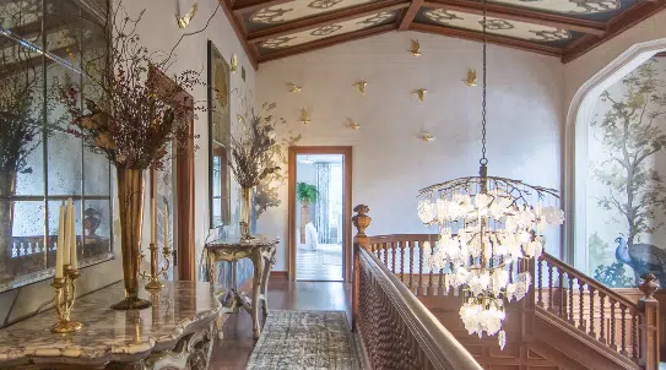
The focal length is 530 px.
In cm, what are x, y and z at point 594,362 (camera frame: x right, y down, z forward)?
(324, 221, 687)

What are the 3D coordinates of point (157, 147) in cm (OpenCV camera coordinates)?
(-73, -16, 215)

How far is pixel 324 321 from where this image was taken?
6025mm

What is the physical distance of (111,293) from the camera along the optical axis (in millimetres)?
2503

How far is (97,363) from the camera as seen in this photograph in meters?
1.54

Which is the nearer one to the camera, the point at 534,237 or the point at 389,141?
the point at 534,237

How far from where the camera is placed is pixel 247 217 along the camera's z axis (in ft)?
20.3

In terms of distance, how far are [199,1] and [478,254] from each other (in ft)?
12.5

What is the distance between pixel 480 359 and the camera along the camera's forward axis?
7.18 m

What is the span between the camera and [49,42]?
7.07ft

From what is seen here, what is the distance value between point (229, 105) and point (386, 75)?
148 inches

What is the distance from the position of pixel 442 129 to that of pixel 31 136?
27.5 ft

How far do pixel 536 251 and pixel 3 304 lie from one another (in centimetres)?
484

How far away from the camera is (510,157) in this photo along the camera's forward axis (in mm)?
9689

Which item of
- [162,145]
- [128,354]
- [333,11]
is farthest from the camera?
[333,11]

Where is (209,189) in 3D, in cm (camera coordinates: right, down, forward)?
(-135, 5, 564)

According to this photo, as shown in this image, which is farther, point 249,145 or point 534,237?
point 249,145

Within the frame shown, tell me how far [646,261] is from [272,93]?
6.70 metres

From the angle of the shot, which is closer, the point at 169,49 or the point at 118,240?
the point at 118,240

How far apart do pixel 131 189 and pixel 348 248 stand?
7.70 metres

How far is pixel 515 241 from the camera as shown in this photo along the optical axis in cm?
533

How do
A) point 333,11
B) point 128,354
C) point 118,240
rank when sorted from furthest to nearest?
point 333,11 → point 118,240 → point 128,354

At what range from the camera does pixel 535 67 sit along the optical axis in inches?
383
